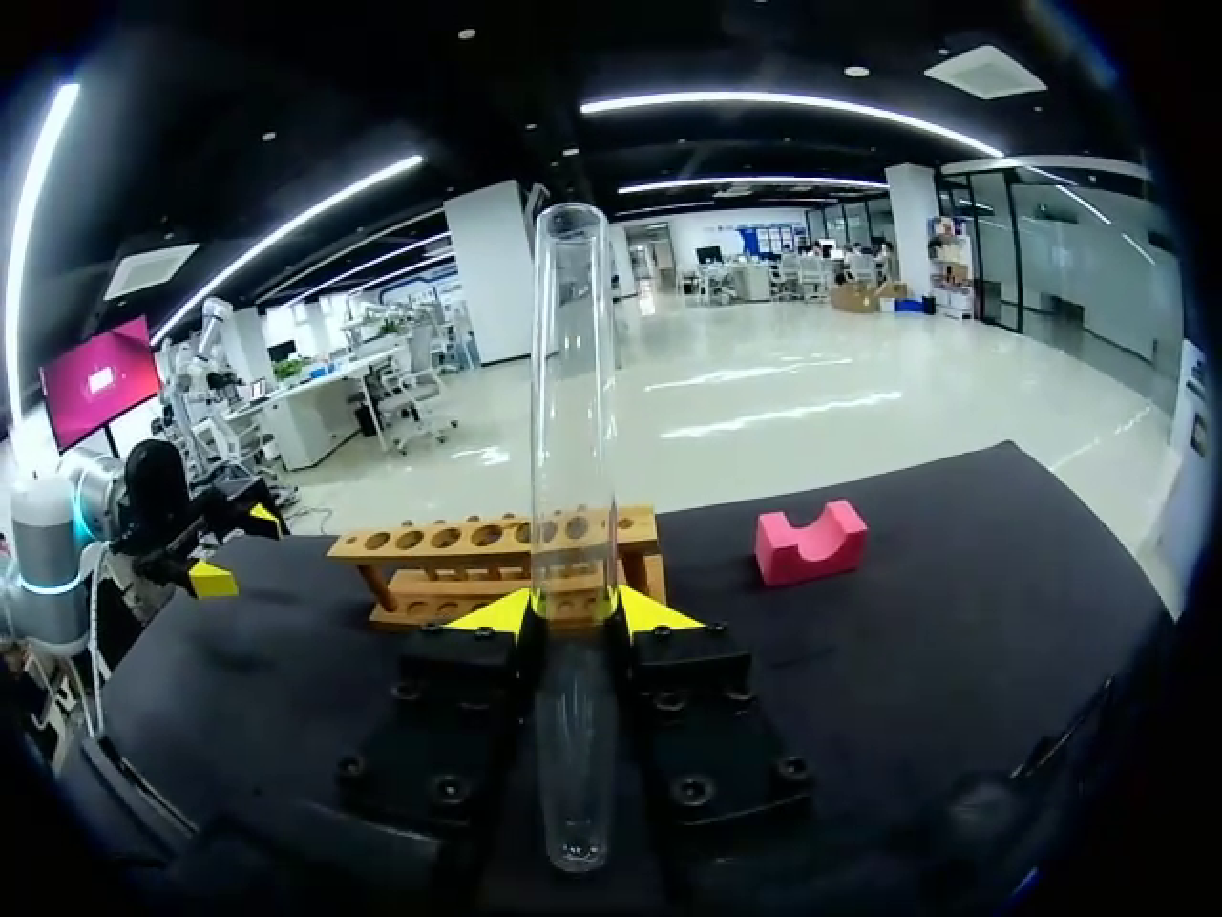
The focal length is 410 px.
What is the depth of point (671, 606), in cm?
26.7
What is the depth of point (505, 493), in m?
2.162
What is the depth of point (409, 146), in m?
2.624
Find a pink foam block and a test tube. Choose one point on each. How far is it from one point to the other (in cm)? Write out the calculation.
Pink foam block: pixel (825, 549), depth ≈ 25.1 cm
Test tube: pixel (575, 329), depth ≈ 9.6 cm
Offset in the image plane ≈ 20.6 cm
Depth offset = 25.1 - 9.6 = 15.5 cm
Total distance = sqrt(offset in the image plane^2 + depth offset^2) = sqrt(20.6^2 + 15.5^2) = 25.8 cm
